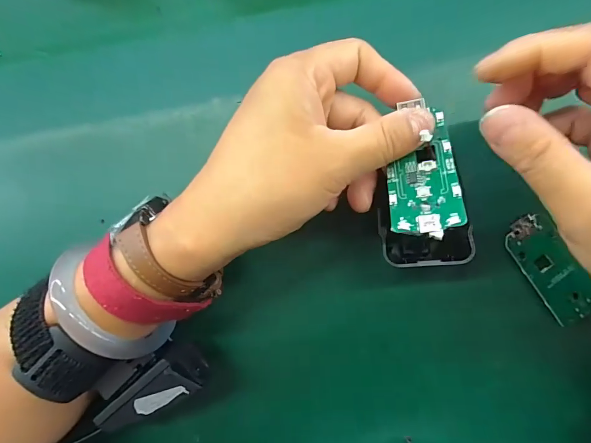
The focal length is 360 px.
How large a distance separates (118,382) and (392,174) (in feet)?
0.589

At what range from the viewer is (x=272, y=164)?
139mm

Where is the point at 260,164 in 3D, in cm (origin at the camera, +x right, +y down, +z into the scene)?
(-1.4, -2.2, 13.9)

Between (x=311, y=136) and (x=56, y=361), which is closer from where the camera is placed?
(x=311, y=136)

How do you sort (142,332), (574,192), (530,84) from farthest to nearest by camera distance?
(142,332)
(530,84)
(574,192)

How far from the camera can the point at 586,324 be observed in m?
0.198

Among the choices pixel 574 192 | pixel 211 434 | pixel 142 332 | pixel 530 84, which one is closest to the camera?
pixel 574 192

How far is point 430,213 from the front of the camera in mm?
163

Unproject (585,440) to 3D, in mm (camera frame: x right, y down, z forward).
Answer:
(159, 120, 195)

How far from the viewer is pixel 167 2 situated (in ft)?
0.805

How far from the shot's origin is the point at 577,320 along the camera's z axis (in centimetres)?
20.0

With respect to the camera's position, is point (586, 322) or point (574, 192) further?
point (586, 322)

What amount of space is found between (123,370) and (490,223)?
0.228m

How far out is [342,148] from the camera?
0.145 meters

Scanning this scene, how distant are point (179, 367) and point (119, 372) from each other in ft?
0.106

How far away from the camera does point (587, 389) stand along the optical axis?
197mm

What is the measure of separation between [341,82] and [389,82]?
2.4cm

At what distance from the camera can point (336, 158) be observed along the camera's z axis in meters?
0.144

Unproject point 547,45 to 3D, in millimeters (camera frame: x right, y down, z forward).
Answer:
(93, -65, 131)

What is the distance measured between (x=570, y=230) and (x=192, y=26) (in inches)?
10.23

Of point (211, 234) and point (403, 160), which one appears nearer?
point (211, 234)

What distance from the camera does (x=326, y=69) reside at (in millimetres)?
156

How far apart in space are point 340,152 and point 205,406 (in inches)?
7.52
